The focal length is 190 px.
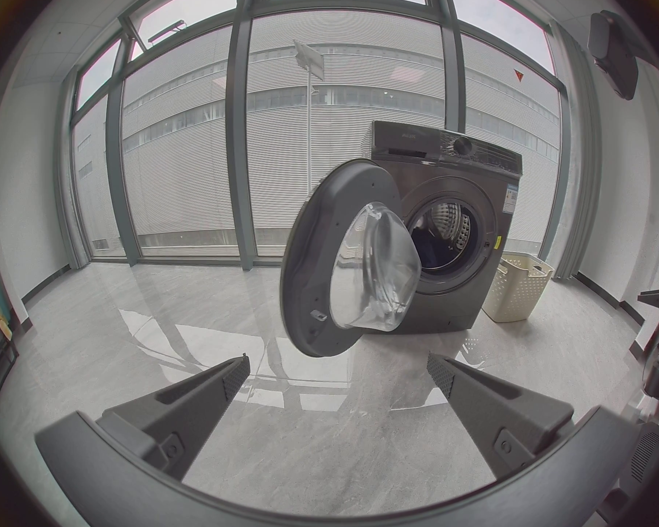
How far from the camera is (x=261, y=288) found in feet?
3.876

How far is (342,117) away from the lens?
41.40 inches

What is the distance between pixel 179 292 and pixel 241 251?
21.16 inches

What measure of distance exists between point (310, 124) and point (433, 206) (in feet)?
3.341

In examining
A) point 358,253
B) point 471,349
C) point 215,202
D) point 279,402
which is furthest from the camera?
point 215,202

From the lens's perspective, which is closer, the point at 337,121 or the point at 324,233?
the point at 324,233

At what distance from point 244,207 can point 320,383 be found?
3.892ft

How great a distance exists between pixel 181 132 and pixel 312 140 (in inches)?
42.24

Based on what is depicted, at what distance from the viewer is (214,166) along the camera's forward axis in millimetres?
1194

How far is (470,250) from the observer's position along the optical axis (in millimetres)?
636

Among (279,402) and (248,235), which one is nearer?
(279,402)

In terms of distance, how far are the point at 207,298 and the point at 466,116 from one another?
2.069m

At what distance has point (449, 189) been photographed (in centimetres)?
52.9

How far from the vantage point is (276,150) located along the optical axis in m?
1.165

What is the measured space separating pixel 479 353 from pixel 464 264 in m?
0.431

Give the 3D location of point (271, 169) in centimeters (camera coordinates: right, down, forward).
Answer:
(-40.9, -66.3, 122.4)

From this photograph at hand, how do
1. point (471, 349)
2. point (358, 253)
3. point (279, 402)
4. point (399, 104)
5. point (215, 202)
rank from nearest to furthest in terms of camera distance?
point (358, 253) < point (279, 402) < point (471, 349) < point (399, 104) < point (215, 202)

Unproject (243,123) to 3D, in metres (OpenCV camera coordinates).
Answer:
(-0.588, -0.951, 1.041)

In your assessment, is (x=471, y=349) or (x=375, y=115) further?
(x=375, y=115)

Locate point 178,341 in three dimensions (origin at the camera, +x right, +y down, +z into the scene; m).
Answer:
(-0.733, 0.379, 0.729)

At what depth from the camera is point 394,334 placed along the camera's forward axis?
0.812 m

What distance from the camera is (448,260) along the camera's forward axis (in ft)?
2.362

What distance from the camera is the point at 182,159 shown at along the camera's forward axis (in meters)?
1.163
